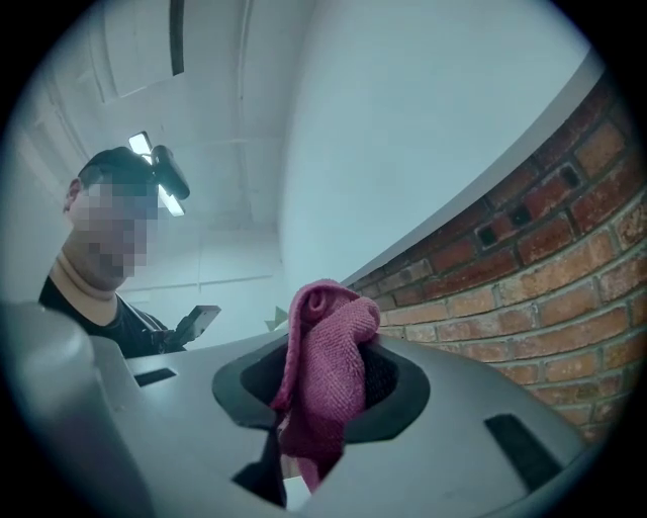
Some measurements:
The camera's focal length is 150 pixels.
Need the farther of the spot at pixel (x=269, y=307) and the spot at pixel (x=344, y=301) from the camera. Format: JSON
=> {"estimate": "spot at pixel (x=269, y=307)"}
Compute the depth of the spot at pixel (x=430, y=153) in camera coordinates. (Unit: m) A rough figure will do. Format: JSON
=> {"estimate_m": 0.2}
How far is the spot at pixel (x=269, y=243) from me, looking through this camera? (Unit: m) A rough figure will do. Format: JSON
=> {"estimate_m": 2.8}
Where along the depth axis is the spot at pixel (x=375, y=151), counting from the camera? (Unit: m) A rough figure will do. Format: JSON
=> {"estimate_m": 0.3}
How far away from the viewer does the spot at pixel (x=281, y=281) sit? (Unit: m) A rough figure will do. Format: JSON
=> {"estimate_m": 2.6}
i need the depth for the spot at pixel (x=228, y=269)
(Unit: m) A rough figure will do. Format: JSON
=> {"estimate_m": 2.4}
How distant is the spot at pixel (x=344, y=301) from the spot at pixel (x=430, y=153)? (Unit: m) A rough figure will do. Format: JSON
=> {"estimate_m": 0.3}
Calculate the distance from the spot at pixel (x=281, y=281) to the spot at pixel (x=228, y=269). (Unit: m) A rough figure will do. Format: JSON
=> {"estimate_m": 1.0}
